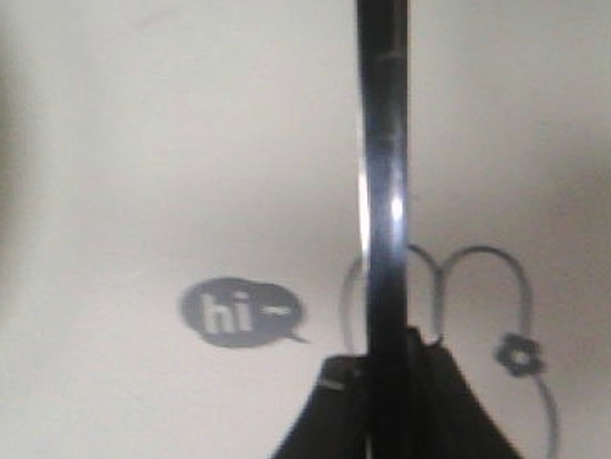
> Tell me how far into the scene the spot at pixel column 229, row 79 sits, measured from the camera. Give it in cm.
About 20.8 cm from the camera.
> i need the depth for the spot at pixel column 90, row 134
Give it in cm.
The depth is 21.2 cm.
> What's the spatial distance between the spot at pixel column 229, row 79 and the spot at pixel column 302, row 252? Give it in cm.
Roughly 4.8 cm in a straight line.
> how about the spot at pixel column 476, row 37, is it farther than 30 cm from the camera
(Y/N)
N
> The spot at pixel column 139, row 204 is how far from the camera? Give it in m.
That's 0.213 m.
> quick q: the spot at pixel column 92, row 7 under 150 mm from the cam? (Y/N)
N
